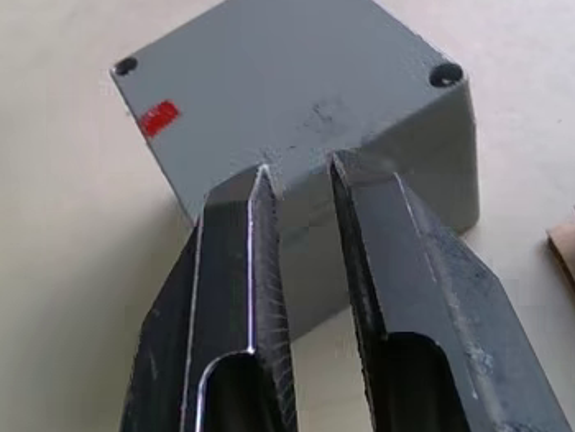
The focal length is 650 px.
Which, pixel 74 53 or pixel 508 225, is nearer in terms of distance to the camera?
pixel 508 225

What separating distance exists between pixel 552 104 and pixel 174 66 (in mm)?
119

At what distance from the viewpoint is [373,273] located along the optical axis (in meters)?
0.071

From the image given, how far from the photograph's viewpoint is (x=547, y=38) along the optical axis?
8.67 inches

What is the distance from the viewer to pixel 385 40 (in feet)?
0.508

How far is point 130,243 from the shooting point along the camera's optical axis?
0.713 ft

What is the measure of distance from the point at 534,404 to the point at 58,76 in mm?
270

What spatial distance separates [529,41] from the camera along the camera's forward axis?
221mm

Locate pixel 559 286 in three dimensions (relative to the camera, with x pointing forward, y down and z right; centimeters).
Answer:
(17.0, 1.8, 6.9)

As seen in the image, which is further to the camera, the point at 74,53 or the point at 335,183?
the point at 74,53

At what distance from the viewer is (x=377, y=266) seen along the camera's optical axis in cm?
7.2

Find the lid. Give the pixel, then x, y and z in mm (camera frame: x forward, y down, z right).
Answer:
[286,64], at (158, -38, 0)

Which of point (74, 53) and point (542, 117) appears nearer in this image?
point (542, 117)

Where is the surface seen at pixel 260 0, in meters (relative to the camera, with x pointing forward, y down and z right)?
(0.179, -0.062, -0.008)

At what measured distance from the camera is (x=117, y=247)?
218 millimetres

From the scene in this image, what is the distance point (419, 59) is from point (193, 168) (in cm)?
5.8

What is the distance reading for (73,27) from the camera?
0.307 metres

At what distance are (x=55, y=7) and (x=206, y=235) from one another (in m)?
0.286
